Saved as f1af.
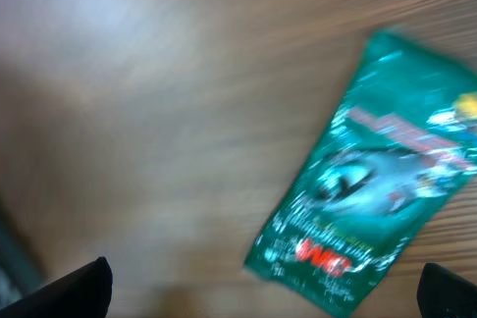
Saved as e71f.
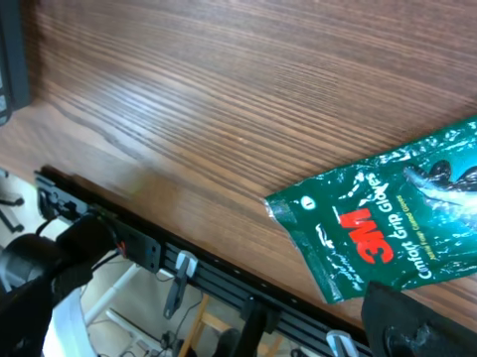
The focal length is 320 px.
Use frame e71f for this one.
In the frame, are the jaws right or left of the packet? left
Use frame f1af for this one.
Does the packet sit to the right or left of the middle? right
